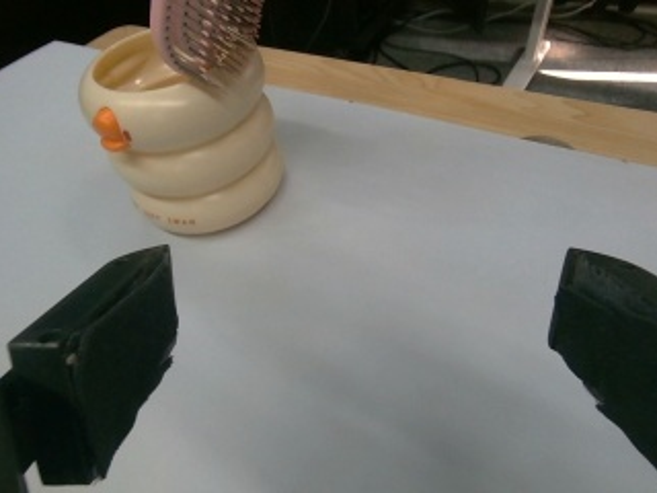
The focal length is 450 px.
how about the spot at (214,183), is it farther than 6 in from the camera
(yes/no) yes
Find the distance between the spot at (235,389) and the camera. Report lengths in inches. around 8.4 in
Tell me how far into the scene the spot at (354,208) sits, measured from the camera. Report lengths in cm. around 28.6 cm
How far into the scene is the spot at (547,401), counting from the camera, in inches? around 7.7 in
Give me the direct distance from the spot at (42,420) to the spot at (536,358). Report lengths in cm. around 20.3 cm
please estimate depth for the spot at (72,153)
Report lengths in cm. around 36.2 cm
